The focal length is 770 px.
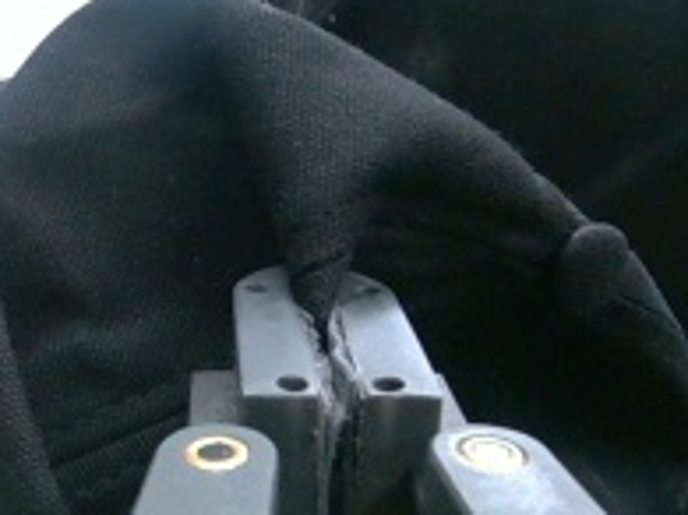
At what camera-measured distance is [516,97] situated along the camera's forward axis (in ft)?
3.363

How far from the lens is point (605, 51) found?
0.966 m

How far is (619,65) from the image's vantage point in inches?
37.66

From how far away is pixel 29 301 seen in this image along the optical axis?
13.8cm
